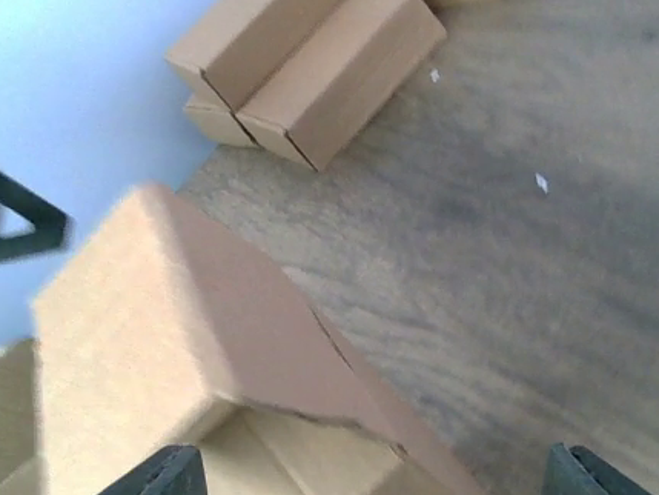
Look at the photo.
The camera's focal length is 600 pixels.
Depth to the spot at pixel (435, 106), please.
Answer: ~20.1 inches
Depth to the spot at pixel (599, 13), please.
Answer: ~18.5 inches
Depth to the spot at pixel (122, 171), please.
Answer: ~27.0 inches
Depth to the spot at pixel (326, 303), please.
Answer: ~17.5 inches
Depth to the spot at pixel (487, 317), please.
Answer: ~14.2 inches
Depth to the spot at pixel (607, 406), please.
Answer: ~11.5 inches
